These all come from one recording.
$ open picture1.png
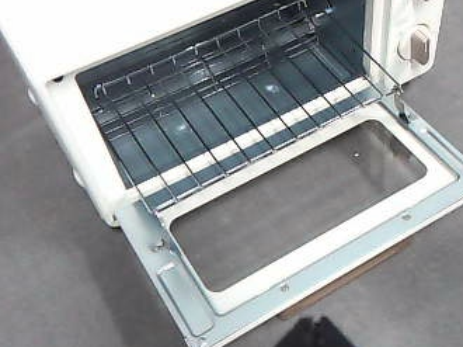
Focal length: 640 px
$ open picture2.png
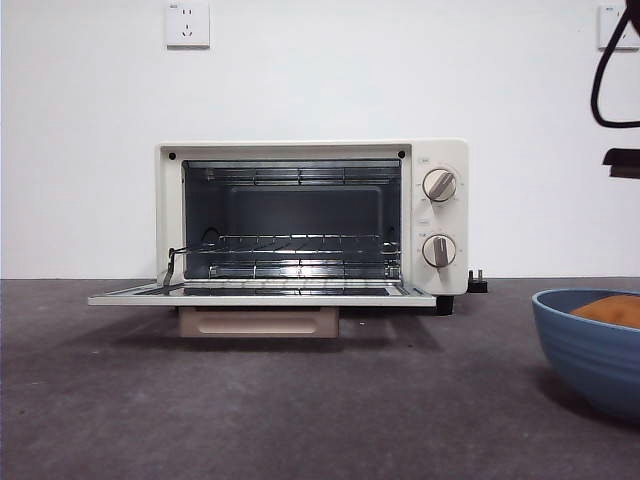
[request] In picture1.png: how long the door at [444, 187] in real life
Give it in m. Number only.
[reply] 0.287
